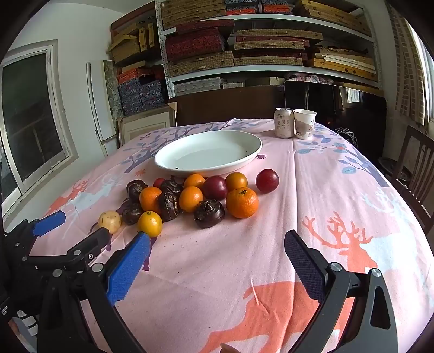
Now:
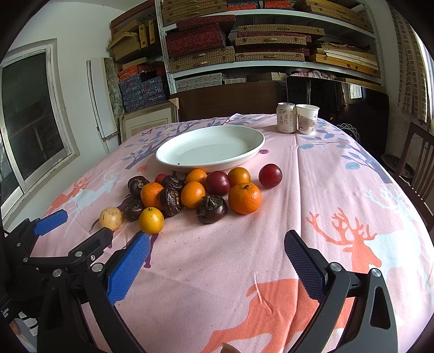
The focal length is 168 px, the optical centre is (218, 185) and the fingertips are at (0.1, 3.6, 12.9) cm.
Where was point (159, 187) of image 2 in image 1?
[157, 191]
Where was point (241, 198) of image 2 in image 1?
[238, 202]
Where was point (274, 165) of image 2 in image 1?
[271, 170]
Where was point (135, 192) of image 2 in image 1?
[133, 195]
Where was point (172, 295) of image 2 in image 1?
[170, 297]
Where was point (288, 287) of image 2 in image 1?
[284, 289]
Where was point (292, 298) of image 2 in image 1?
[288, 300]
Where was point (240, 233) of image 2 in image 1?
[237, 237]
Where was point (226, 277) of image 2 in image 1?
[223, 280]
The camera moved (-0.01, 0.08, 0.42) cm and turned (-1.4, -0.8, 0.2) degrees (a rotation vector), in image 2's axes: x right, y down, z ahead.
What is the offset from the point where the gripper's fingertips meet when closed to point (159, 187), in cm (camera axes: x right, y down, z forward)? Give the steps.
Same point in image 1: (157, 191)
Lens distortion: small
Corrected for the turn = (157, 191) rotated by (1.4, 0.8, -0.2) degrees = (160, 187)
Parallax in x = 160 - 159 = 1 px, too small to triangulate
Estimated depth ≈ 24.3 cm
Right of the camera ≈ -9.0 cm
Down from the camera ≈ 0.4 cm
Offset = (right, down, depth) - fingertips = (-9.0, 0.4, 24.3) - (0.1, 3.6, 12.9) = (-9.1, -3.2, 11.4) cm
Would the fingertips close on that exact spot? no
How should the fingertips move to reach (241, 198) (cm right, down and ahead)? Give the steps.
Same point in image 1: (238, 202)
Lens distortion: small
Corrected for the turn = (238, 202) rotated by (1.4, 0.8, -0.2) degrees = (240, 198)
Parallax in x = 240 - 241 = -1 px, too small to triangulate
Estimated depth ≈ 21.2 cm
Right of the camera = (x - centre x) * depth / focal length = (241 - 218) * 21.2 / 168 = 2.9 cm
Down from the camera = (y - centre y) * depth / focal length = (198 - 185) * 21.2 / 168 = 1.6 cm
Offset = (right, down, depth) - fingertips = (2.9, 1.6, 21.2) - (0.1, 3.6, 12.9) = (2.8, -2.0, 8.3) cm
Would the fingertips close on that exact spot? no
